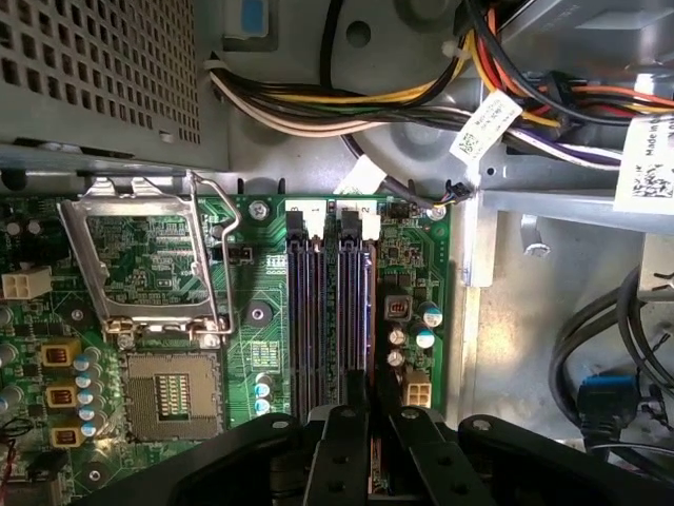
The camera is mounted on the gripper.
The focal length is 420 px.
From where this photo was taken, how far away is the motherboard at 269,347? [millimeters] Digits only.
178
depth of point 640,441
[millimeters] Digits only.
188
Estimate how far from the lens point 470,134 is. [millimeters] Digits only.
141
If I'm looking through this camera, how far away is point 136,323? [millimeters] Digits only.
166
